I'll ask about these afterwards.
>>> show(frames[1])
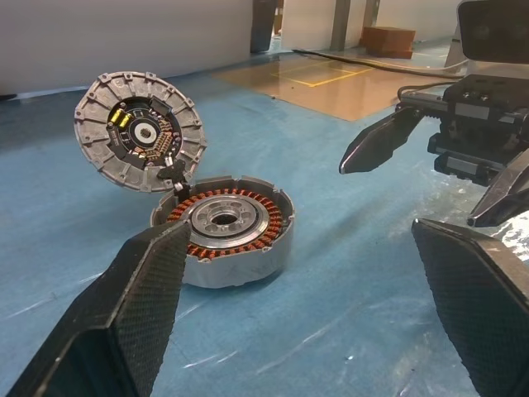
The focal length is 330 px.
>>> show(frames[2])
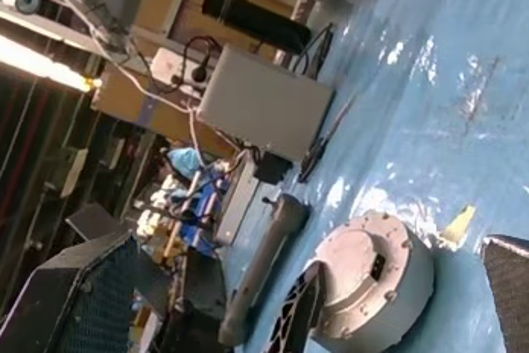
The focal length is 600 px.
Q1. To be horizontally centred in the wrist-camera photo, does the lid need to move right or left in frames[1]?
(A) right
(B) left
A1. (A) right

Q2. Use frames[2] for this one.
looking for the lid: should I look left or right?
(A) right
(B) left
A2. (A) right

